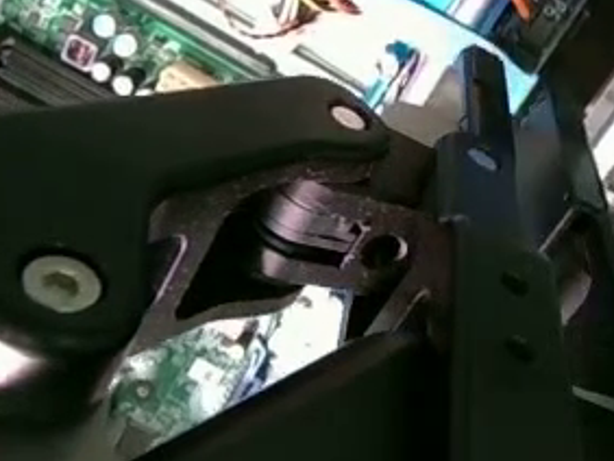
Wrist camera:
Distance between the point at (532, 372) and the point at (364, 129) please
Answer in cm. Digits only.
4.3

Distance between the point at (90, 246) and the point at (51, 357) please
Answer in cm. Digits only.
1.1

Distance between the point at (177, 212) and the point at (279, 25) please
Answer in cm. Digits only.
23.2

Let me know the depth of the point at (51, 357). Answer in cm. Digits only.
7.0

Determine whether the point at (532, 372) is positioned farther from the camera than the point at (279, 25).
no

In this picture, how far from the camera is the point at (90, 246), in cm? Digits only.
7.7

Along the viewing direction, how far away is the point at (229, 185), in cm? Digits only.
9.5

